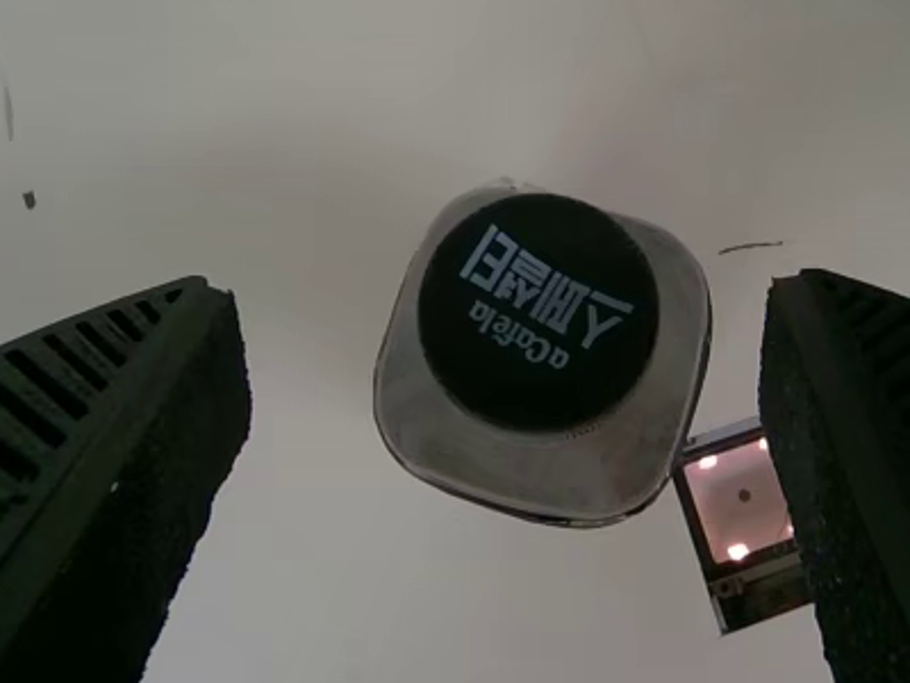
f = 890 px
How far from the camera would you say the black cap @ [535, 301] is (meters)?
The depth is 0.141 meters.
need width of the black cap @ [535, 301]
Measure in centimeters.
Best guess: 3.8 centimeters.
